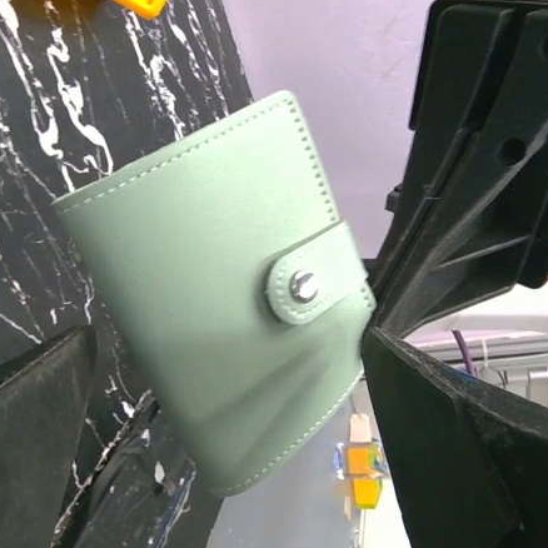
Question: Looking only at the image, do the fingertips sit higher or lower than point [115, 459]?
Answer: higher

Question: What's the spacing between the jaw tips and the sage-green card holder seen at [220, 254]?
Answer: ~3.0 cm

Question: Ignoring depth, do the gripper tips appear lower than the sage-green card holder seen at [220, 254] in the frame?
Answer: yes

